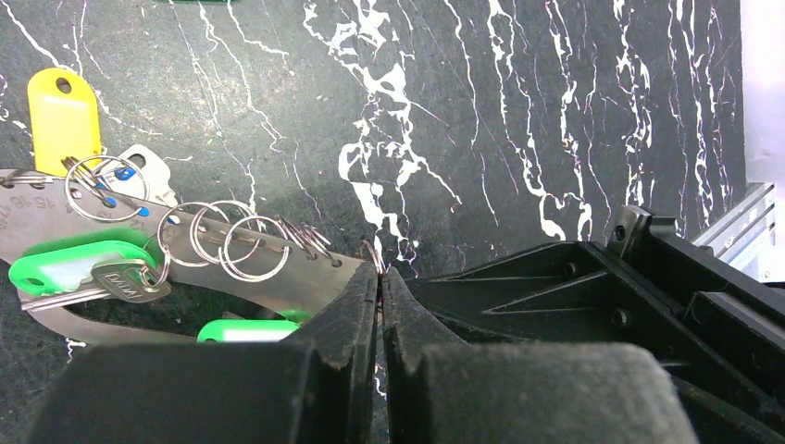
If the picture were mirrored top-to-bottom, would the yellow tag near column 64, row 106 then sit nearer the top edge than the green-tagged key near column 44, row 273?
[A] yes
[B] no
[B]
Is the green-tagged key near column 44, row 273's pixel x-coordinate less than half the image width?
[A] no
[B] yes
[B]
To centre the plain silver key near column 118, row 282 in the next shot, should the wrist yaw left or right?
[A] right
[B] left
[B]
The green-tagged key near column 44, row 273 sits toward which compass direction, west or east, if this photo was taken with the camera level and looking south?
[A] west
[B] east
[B]
